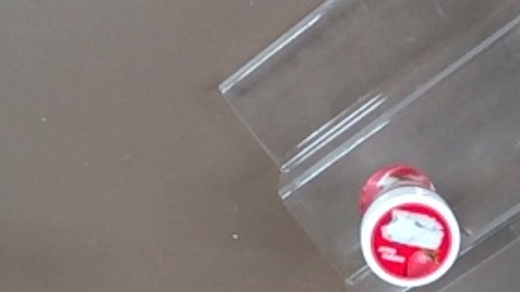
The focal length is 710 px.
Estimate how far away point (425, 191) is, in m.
0.40
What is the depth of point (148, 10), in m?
0.53
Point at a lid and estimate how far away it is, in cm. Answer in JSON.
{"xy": [408, 226], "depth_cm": 39.3}
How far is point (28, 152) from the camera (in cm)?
56.1
